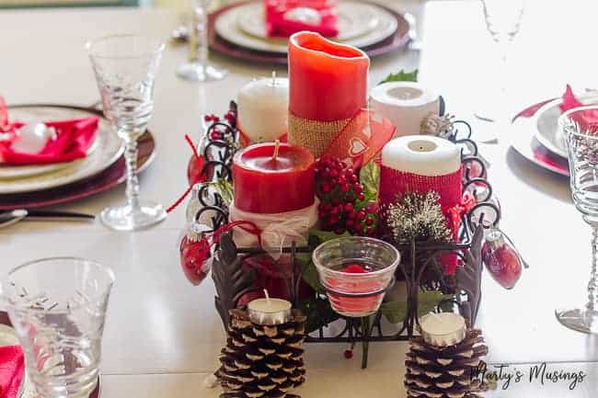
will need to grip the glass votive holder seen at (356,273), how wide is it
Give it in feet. About 0.2 feet.
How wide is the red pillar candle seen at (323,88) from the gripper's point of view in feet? It measures about 0.2 feet.
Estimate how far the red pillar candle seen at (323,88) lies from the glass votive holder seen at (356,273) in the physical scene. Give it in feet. Roughly 0.7 feet in a straight line.
